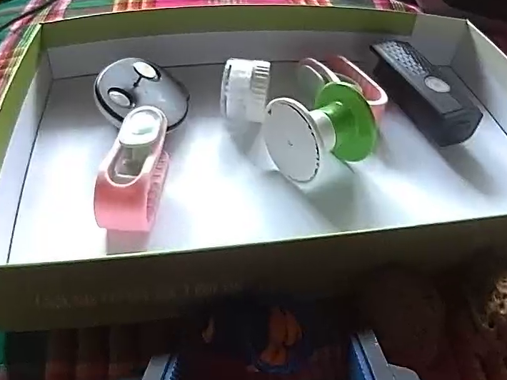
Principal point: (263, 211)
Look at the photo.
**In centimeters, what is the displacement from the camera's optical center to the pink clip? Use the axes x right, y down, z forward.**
(-4.5, -1.4, 14.2)

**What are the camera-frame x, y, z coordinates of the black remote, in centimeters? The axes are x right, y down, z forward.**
(7.6, -5.9, 18.8)

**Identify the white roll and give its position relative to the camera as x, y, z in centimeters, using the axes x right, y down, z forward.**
(-0.9, -5.3, 17.2)

